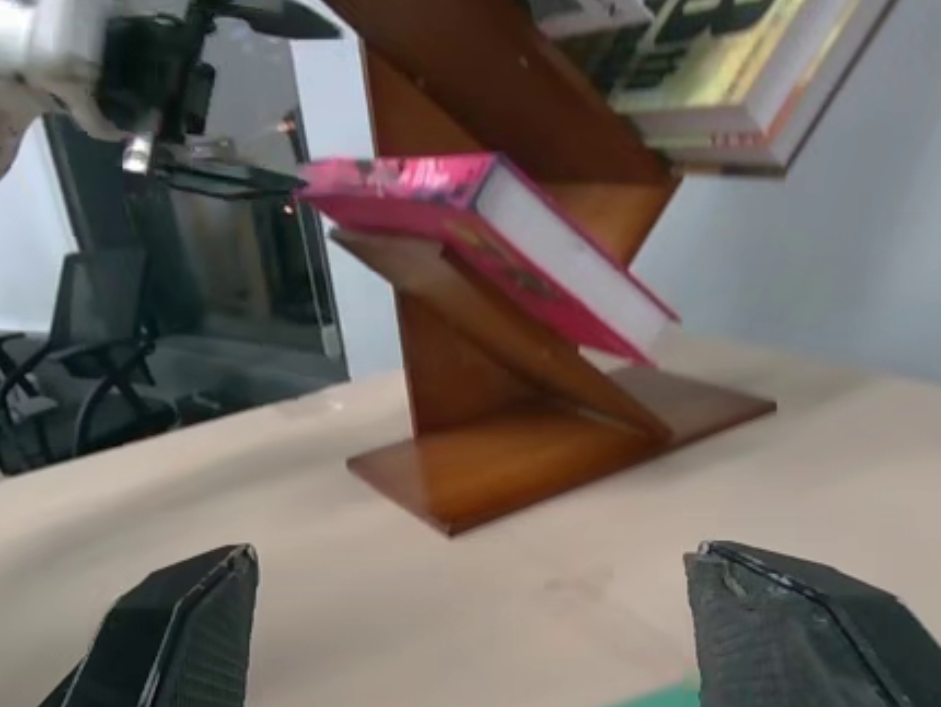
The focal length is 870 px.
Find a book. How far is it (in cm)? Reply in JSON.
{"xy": [469, 202], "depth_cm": 42.6}
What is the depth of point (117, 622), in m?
0.078
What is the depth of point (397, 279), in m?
0.590
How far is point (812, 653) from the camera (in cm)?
7.3
